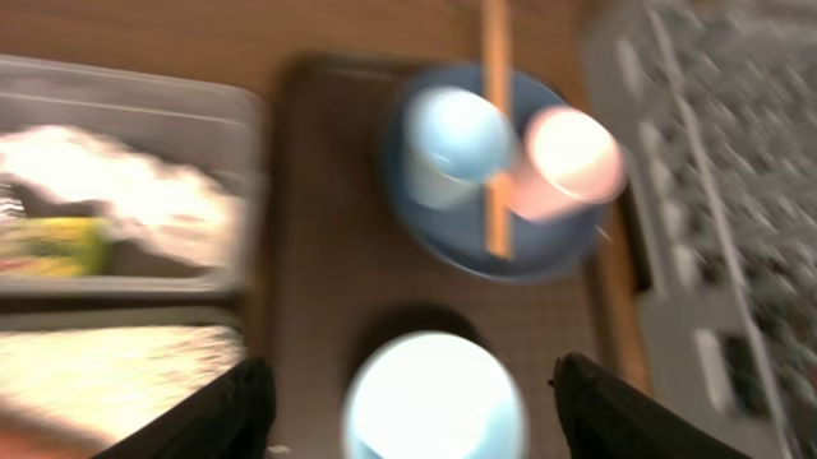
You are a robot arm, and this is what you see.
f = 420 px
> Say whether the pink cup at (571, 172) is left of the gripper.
no
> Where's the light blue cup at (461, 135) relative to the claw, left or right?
right
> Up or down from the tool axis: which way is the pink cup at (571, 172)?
down
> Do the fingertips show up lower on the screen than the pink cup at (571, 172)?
yes
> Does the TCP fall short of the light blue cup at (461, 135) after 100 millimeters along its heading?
yes
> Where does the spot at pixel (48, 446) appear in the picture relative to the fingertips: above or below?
below
